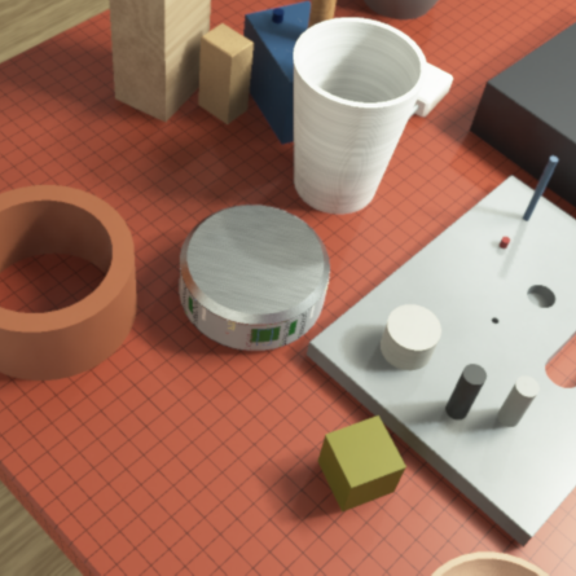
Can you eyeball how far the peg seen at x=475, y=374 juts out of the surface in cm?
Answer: 3.8 cm.
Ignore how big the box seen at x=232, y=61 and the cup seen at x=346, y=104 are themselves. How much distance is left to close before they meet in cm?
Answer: 5.2 cm.
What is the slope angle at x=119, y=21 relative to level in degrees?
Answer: 90°.
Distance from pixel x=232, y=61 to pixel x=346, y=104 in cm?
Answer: 11.5 cm.
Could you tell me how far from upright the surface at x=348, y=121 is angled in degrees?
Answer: 6°.
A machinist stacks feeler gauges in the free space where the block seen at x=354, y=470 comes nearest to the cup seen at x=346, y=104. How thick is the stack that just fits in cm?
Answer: 15.5 cm.
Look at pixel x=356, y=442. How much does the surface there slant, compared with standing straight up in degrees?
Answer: 90°.
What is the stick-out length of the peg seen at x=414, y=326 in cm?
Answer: 2.1 cm.
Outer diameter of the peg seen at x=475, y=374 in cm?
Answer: 1.2 cm.
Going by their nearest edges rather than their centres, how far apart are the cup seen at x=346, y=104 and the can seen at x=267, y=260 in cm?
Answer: 3.4 cm.
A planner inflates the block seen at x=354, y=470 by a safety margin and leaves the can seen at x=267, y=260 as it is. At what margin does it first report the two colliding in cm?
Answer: 6.9 cm.
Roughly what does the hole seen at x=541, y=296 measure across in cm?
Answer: 1.7 cm.
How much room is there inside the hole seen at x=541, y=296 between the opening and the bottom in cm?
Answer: 0.9 cm.
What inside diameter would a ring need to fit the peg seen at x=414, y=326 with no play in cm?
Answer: 2.9 cm.
